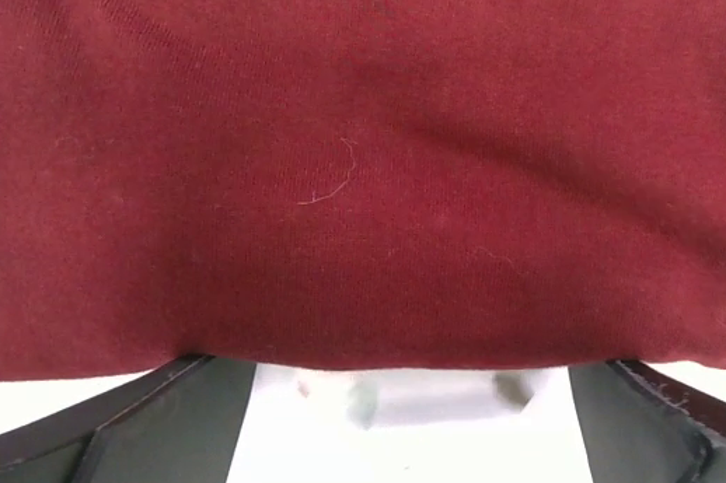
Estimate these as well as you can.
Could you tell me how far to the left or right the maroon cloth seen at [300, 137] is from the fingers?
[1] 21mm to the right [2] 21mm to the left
2
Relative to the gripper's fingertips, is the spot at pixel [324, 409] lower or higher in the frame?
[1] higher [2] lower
2
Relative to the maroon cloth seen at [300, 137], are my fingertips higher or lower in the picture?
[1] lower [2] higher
1
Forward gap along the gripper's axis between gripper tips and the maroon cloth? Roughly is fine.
14mm
